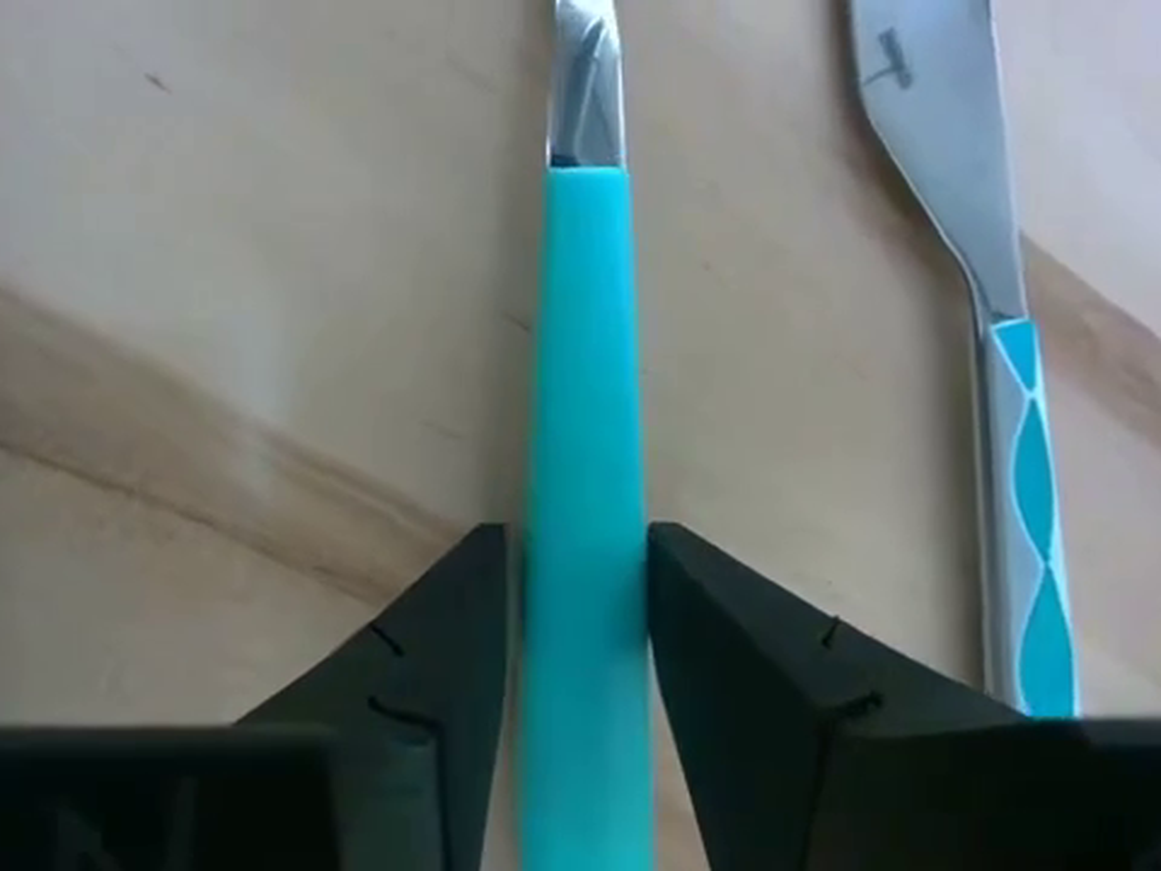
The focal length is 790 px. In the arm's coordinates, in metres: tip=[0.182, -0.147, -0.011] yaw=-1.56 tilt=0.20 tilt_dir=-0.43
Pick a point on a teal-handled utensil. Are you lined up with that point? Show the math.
Teal-handled utensil: pixel (581, 460)
Where the gripper would land: (594, 562)
Gap right in the picture ~ -0.002 m
Gap up in the picture ~ 0.015 m
Picture right, in the arm's axes = (cos(yaw), sin(yaw)) = (cos(-1.56), sin(-1.56)) = (0.011, -1.000)
Picture up, in the arm's axes = (-sin(yaw), cos(yaw)) = (1.000, 0.011)
Move = gap right * picture right + gap up * picture up = -0.002 * (0.011, -1.000) + 0.015 * (1.000, 0.011) = (0.015, 0.002) m
Goal = tip + move = (0.182, -0.147) + (0.015, 0.002) = (0.197, -0.145) m
Length of the move = sqrt(0.015**2 + 0.002**2) = 0.015 m
Lined up (within 0.02 m)? 0.015 < 0.02, so yes
